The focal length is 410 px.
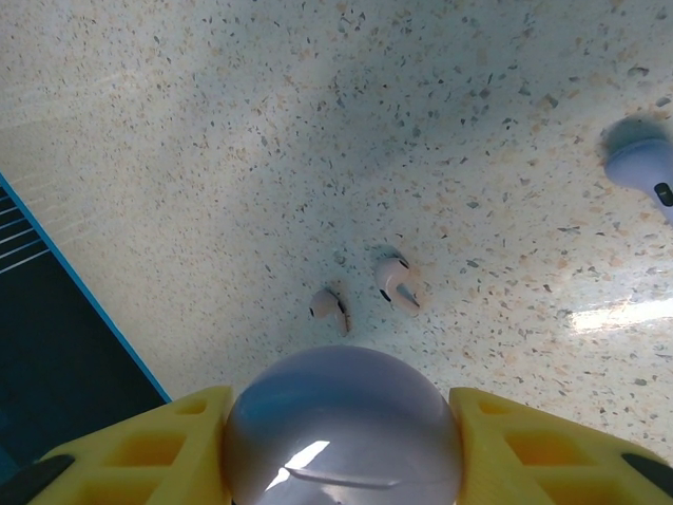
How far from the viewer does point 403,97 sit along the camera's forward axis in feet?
0.506

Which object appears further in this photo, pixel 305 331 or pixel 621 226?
pixel 305 331

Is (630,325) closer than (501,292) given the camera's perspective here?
Yes

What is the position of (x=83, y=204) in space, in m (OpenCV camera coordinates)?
(-0.249, -0.047, 0.405)

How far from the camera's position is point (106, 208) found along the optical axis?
37.8cm

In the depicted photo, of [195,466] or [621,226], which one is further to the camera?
[621,226]

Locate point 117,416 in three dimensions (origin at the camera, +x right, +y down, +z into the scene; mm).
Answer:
(-318, 238, 593)

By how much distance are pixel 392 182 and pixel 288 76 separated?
0.215 feet

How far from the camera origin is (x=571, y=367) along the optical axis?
0.166 meters

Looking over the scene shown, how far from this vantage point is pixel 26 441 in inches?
20.73

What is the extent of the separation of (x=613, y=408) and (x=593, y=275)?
2.44 inches

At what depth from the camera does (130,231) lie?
0.368m

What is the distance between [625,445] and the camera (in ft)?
0.211

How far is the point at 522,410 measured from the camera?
0.253 feet

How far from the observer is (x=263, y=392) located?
7.8cm

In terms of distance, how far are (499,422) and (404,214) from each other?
0.116m

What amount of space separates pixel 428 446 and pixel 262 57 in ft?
0.567

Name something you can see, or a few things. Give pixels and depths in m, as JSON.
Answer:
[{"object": "purple earbud", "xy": [643, 163], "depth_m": 0.108}]
